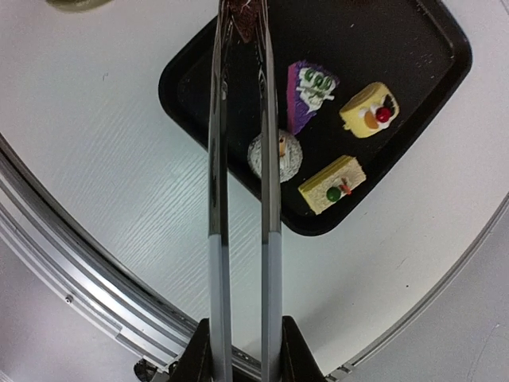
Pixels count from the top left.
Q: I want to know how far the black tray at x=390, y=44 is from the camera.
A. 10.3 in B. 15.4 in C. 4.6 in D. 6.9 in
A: A
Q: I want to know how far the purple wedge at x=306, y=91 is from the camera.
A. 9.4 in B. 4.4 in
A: A
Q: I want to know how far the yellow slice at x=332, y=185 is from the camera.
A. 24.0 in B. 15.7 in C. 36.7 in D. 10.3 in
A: D
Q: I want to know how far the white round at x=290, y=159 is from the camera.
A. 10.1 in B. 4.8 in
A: A
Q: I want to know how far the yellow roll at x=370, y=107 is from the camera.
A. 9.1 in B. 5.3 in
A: A
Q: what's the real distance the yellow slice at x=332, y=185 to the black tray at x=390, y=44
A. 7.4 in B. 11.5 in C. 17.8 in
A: A
